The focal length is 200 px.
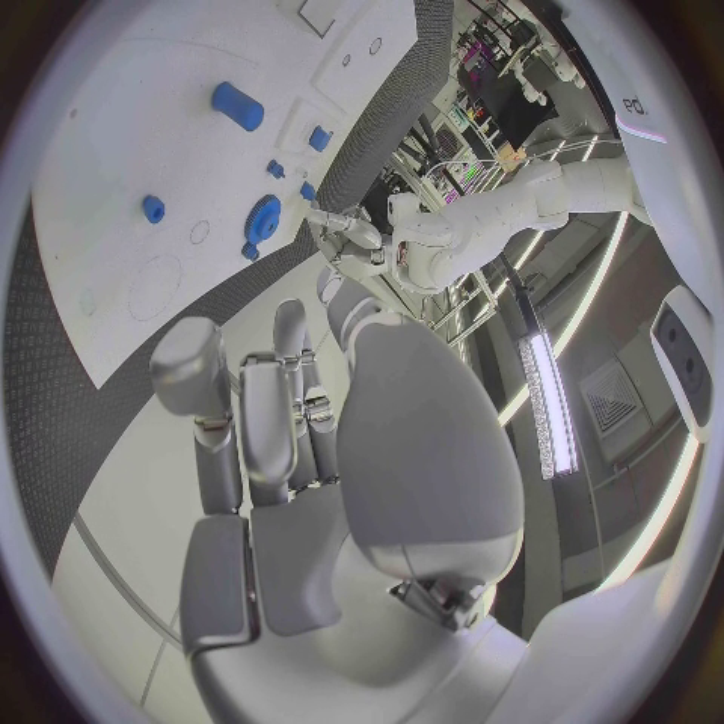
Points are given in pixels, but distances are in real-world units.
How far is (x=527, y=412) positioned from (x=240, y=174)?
2.800 m

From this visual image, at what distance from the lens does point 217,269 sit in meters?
0.227

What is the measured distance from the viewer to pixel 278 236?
329 mm

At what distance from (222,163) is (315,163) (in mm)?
179

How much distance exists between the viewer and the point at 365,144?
13.57 inches

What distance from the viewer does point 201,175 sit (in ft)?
0.374

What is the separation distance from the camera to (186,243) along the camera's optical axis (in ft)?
0.483

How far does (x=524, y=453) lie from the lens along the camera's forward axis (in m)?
1.751

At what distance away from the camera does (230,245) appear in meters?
0.219

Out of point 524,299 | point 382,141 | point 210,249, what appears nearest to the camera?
point 210,249

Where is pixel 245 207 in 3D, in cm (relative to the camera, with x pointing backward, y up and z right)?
(-19.7, 14.9, -13.1)

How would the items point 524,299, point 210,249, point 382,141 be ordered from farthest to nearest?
point 524,299, point 382,141, point 210,249

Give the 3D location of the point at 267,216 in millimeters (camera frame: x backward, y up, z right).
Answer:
(-230, 156, -115)

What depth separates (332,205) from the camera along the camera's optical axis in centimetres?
46.9

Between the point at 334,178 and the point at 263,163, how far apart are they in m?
0.240

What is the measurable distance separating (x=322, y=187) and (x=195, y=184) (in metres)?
0.292

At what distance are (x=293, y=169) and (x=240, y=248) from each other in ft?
0.378

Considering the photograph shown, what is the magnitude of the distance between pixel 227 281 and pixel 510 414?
67.63 inches

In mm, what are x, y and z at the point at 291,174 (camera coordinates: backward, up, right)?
(-230, 210, -87)

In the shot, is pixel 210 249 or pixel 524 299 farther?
pixel 524 299

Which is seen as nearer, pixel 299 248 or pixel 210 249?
pixel 210 249

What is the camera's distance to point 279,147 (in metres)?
0.168
